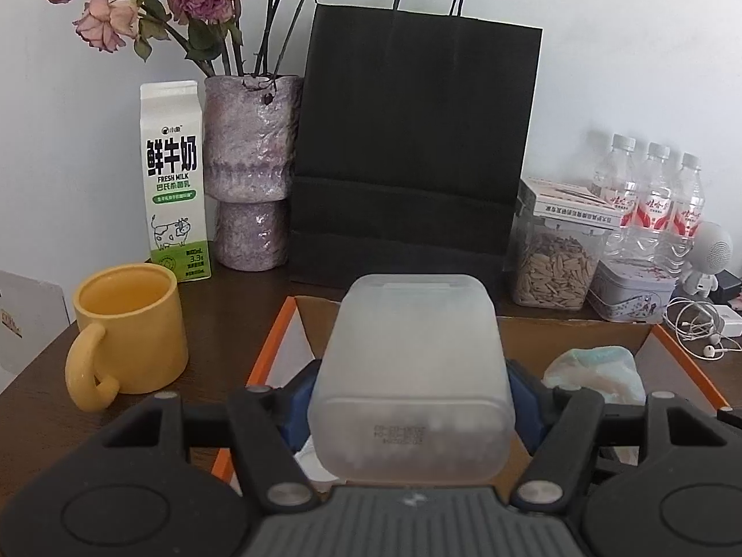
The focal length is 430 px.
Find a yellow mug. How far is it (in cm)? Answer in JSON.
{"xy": [130, 345], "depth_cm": 26.2}
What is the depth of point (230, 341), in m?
0.371
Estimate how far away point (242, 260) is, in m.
0.499
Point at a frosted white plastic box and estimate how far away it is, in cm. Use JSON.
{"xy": [410, 402], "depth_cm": 10.5}
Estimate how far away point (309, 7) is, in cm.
47.2
